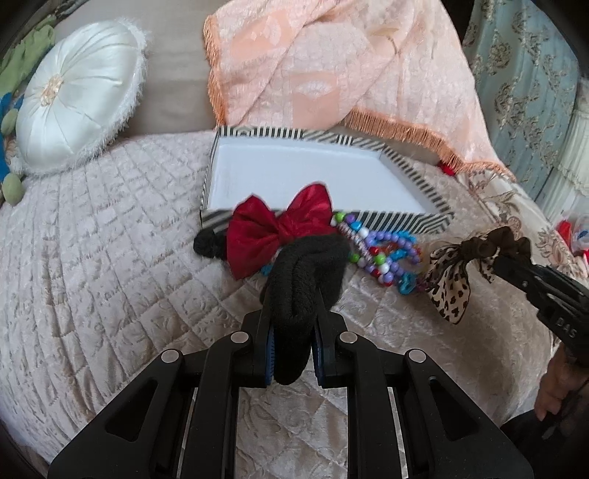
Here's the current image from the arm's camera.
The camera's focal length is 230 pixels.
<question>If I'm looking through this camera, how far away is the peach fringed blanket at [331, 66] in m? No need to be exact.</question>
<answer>0.36 metres</answer>
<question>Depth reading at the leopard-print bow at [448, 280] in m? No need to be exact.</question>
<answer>0.16 metres</answer>
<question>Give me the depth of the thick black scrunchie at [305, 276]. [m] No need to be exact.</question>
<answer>0.10 metres</answer>
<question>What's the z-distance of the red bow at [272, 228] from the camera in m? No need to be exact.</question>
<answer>0.18 metres</answer>
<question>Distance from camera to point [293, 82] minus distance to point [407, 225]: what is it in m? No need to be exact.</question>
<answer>0.13 metres</answer>
